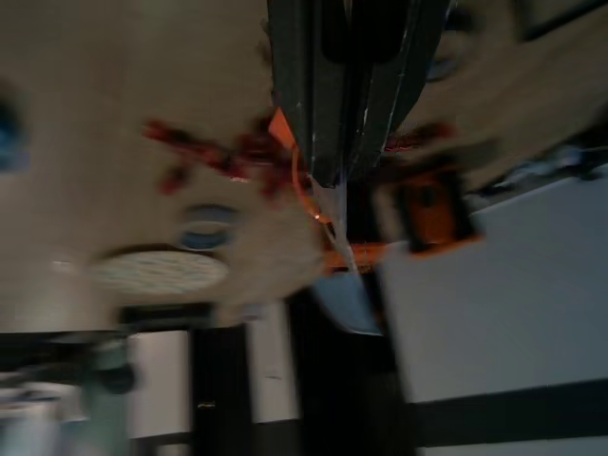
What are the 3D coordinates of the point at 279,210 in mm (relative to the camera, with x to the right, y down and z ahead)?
(-30, -36, 465)

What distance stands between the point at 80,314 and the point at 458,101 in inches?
30.93

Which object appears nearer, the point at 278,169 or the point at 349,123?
the point at 349,123

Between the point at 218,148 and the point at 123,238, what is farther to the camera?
the point at 123,238

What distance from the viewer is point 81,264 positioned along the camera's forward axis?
20.85 inches

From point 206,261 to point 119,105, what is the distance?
325mm

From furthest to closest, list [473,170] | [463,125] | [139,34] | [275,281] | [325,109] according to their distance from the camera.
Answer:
1. [275,281]
2. [473,170]
3. [463,125]
4. [139,34]
5. [325,109]

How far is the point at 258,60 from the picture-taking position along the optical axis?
25.9cm

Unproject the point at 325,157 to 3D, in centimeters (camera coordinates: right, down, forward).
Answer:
(0.5, -1.9, 8.9)

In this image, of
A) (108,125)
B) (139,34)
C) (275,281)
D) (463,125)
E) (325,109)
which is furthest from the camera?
(275,281)

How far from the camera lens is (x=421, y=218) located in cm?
40.8

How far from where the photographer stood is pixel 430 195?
0.406 m

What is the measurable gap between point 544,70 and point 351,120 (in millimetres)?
314

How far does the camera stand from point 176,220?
450mm

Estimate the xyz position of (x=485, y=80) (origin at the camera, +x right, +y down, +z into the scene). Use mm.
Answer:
(147, -130, 309)

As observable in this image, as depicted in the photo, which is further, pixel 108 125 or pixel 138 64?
pixel 108 125

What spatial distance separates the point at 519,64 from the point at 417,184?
0.148 metres

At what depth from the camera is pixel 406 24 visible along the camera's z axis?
63mm

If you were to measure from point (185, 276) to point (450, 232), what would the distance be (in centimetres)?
42.1

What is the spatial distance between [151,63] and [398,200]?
28.5 centimetres

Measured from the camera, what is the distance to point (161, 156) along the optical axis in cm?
33.6

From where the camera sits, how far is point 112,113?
0.926 feet

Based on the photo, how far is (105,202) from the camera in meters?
0.393
